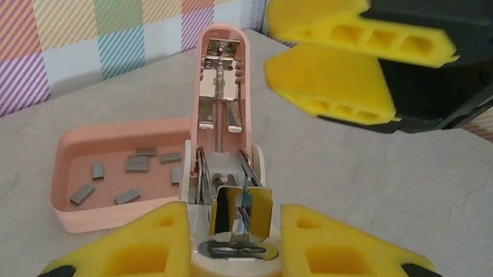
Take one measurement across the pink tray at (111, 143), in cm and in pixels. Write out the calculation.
Physical span ≈ 13.4 cm
Edge pixels: (52, 181), (170, 171)
Span in the image = sqrt((170 - 52)^2 + (181 - 171)^2) = 118 px
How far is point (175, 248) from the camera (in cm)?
6.9
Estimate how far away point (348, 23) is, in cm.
11.6
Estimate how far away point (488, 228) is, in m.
0.436
